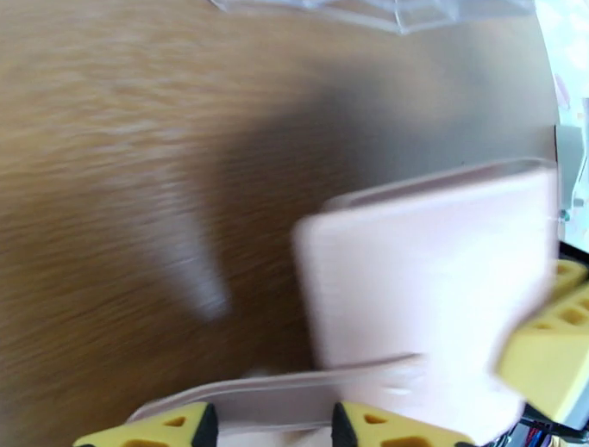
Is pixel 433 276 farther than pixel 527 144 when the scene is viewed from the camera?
No

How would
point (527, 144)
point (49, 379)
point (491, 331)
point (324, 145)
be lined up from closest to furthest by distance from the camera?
point (49, 379), point (491, 331), point (324, 145), point (527, 144)

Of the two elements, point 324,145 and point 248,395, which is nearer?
point 248,395

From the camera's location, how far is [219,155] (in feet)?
0.303

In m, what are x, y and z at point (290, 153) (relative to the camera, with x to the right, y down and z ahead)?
(-0.001, -0.020, 0.106)

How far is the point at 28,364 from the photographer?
2.47 inches

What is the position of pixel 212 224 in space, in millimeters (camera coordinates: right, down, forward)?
(-21, 0, 93)

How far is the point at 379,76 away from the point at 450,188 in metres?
0.069

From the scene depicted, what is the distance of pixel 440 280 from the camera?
0.281 ft

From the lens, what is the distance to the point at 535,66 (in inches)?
12.58

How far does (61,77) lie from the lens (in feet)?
0.212

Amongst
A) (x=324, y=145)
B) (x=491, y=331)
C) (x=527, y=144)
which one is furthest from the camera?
(x=527, y=144)

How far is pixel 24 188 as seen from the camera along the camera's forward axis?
0.204ft

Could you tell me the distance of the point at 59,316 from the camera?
0.068m

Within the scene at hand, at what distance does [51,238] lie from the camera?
6.7cm

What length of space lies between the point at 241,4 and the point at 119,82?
0.143 feet

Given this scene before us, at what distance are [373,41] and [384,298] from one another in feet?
0.326

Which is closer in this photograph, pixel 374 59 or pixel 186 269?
pixel 186 269

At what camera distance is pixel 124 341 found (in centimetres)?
7.9

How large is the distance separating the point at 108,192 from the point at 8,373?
0.052m

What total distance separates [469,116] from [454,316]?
14.0 centimetres

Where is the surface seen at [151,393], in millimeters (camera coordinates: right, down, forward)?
(-38, 45, 84)

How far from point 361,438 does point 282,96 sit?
0.093 m
